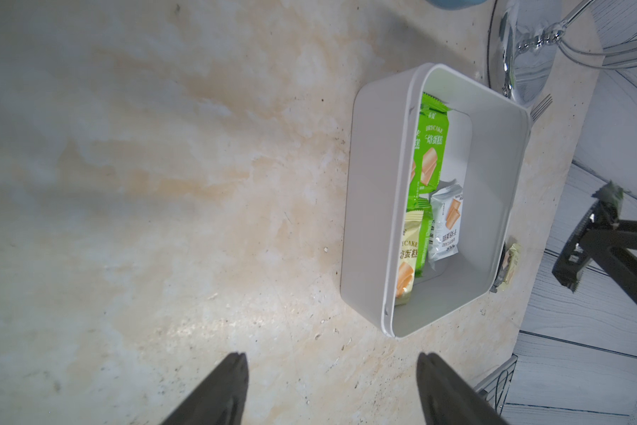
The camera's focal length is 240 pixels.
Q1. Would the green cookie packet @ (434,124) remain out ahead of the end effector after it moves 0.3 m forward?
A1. Nope.

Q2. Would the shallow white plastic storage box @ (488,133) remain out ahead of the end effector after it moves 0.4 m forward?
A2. Nope.

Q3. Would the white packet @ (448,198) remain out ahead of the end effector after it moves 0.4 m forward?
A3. Nope.

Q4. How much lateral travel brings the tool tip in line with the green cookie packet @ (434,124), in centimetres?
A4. 9.6 cm right, approximately.

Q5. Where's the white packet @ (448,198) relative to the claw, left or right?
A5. Right, that's it.

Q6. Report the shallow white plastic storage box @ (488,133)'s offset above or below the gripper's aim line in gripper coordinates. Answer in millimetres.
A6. The TCP, moving up or down in the gripper's frame to center on the shallow white plastic storage box @ (488,133), needs to go 52 mm up.

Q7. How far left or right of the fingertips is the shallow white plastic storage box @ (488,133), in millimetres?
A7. Roughly 175 mm right for the shallow white plastic storage box @ (488,133).

